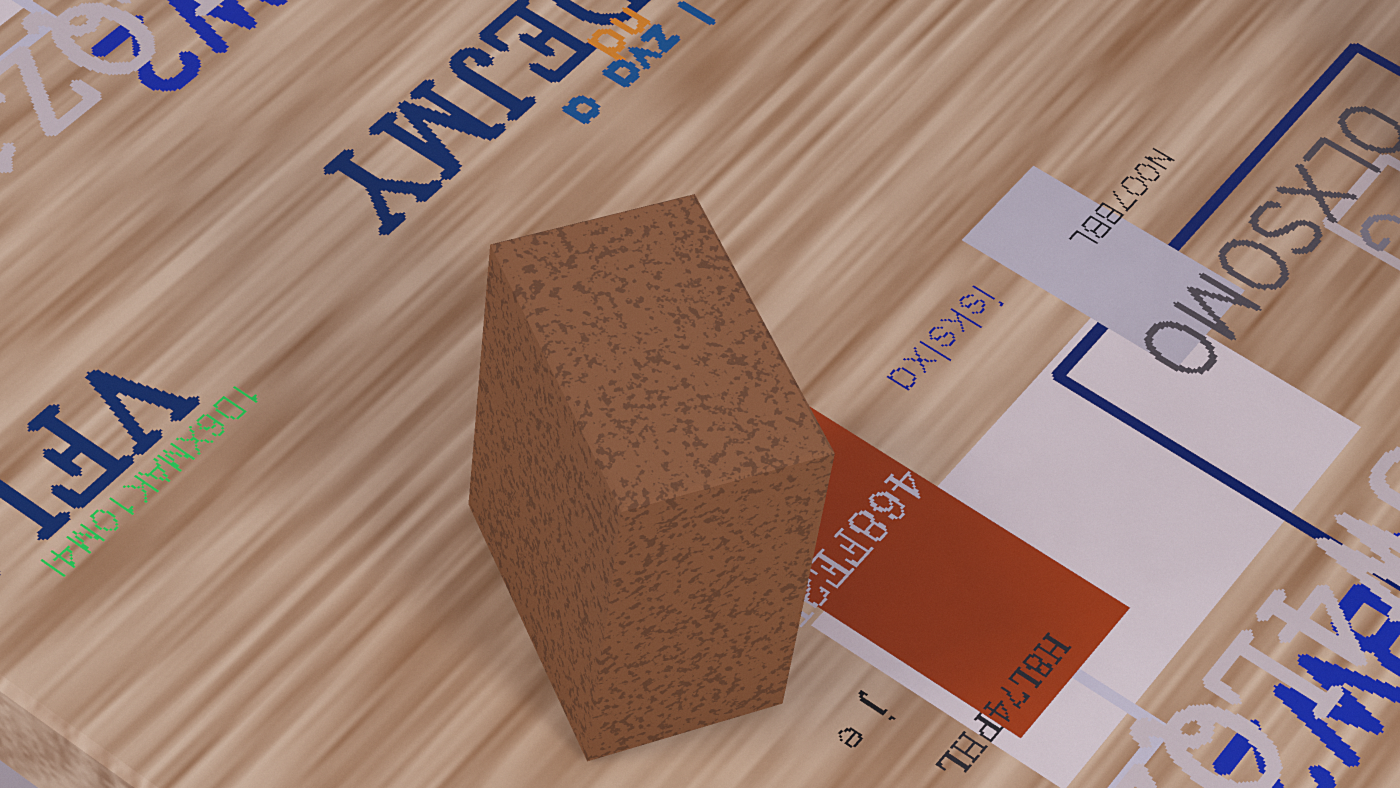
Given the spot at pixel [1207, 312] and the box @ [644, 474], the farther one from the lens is the spot at pixel [1207, 312].
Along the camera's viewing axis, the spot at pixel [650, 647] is 26.9 inches out.
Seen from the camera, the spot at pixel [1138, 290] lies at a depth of 31.4 inches.
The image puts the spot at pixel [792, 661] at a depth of 28.6 inches.
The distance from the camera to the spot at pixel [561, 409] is 26.1 inches.
